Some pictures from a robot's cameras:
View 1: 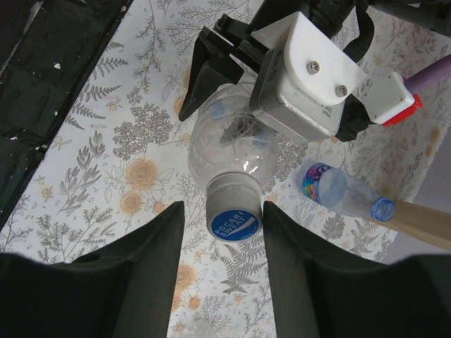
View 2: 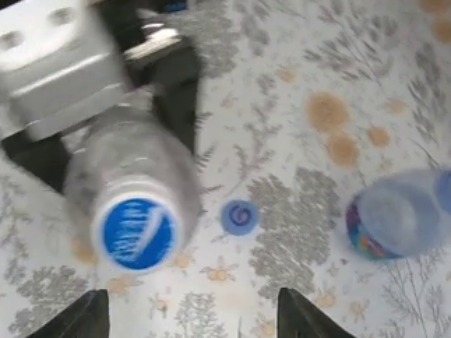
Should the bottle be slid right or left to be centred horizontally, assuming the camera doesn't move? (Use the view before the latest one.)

left

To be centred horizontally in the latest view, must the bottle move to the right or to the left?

left

